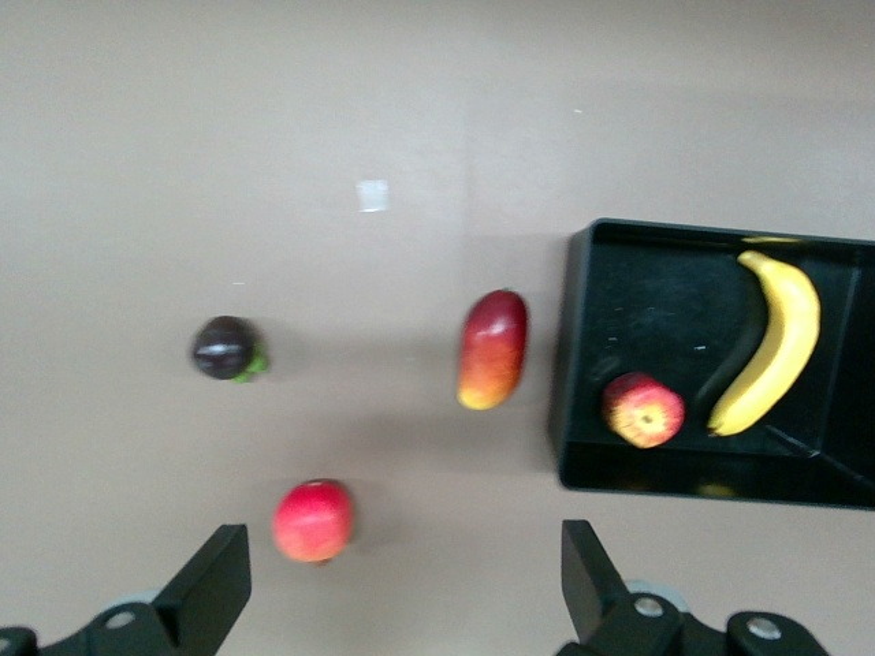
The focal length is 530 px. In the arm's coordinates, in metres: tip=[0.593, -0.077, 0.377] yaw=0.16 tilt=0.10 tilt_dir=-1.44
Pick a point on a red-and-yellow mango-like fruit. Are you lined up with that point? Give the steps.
Red-and-yellow mango-like fruit: at (496, 324)
Spot straight below the gripper: (432, 324)
Gap right in the picture ≈ 0.061 m
Gap up in the picture ≈ 0.007 m
Picture right, in the arm's axes = (cos(yaw), sin(yaw)) = (cos(0.16), sin(0.16)) = (0.987, 0.159)
Picture up, in the arm's axes = (-sin(yaw), cos(yaw)) = (-0.159, 0.987)
Move = gap right × picture right + gap up × picture up = 0.061 × (0.987, 0.159) + 0.007 × (-0.159, 0.987) = (0.059, 0.017) m
Goal = tip + move = (0.593, -0.077) + (0.059, 0.017) = (0.652, -0.060) m
Length of the move = √(0.059² + 0.017²) = 0.061 m
Lined up (within 0.02 m)? 0.061 ≥ 0.02, so no
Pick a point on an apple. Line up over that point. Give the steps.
Apple: at (643, 410)
Spot straight below the gripper: (432, 324)
Gap right in the picture ≈ 0.197 m
Gap up in the picture ≈ -0.074 m
Picture right, in the arm's axes = (cos(yaw), sin(yaw)) = (cos(0.16), sin(0.16)) = (0.987, 0.159)
Picture up, in the arm's axes = (-sin(yaw), cos(yaw)) = (-0.159, 0.987)
Move = gap right × picture right + gap up × picture up = 0.197 × (0.987, 0.159) + (-0.074) × (-0.159, 0.987) = (0.206, -0.042) m
Goal = tip + move = (0.593, -0.077) + (0.206, -0.042) = (0.799, -0.119) m
Length of the move = √(0.206² + (-0.042)²) = 0.210 m
Lined up already (within 0.02 m)? 0.210 ≥ 0.02, so no
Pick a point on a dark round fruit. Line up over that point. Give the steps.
Dark round fruit: at (223, 351)
Spot straight below the gripper: (432, 324)
Gap right in the picture ≈ -0.195 m
Gap up in the picture ≈ -0.013 m
Picture right, in the arm's axes = (cos(yaw), sin(yaw)) = (cos(0.16), sin(0.16)) = (0.987, 0.159)
Picture up, in the arm's axes = (-sin(yaw), cos(yaw)) = (-0.159, 0.987)
Move = gap right × picture right + gap up × picture up = -0.195 × (0.987, 0.159) + (-0.013) × (-0.159, 0.987) = (-0.190, -0.044) m
Goal = tip + move = (0.593, -0.077) + (-0.190, -0.044) = (0.403, -0.121) m
Length of the move = √((-0.190)² + (-0.044)²) = 0.195 m
Lined up already (within 0.02 m)? 0.195 ≥ 0.02, so no
